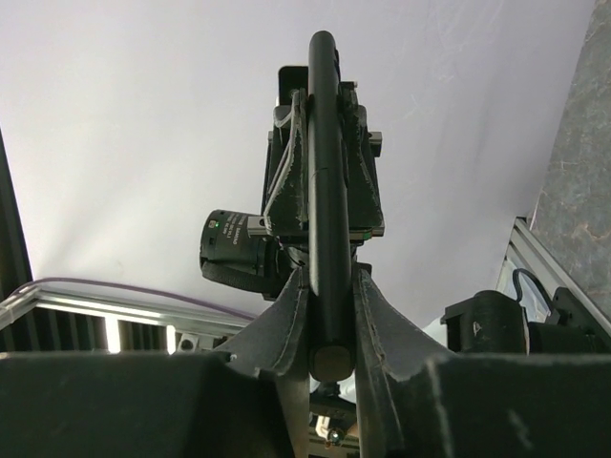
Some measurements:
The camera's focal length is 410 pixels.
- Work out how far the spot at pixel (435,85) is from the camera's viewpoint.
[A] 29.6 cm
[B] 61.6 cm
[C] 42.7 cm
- B
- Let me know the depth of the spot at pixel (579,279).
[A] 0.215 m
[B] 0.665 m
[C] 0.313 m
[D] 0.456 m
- D
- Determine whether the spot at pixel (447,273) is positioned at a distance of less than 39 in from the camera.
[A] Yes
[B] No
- A
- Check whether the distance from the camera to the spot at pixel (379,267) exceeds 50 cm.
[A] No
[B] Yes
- B
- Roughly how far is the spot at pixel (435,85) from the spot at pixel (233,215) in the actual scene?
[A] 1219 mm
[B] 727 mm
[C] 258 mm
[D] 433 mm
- D
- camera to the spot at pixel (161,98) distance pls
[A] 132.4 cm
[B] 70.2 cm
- B
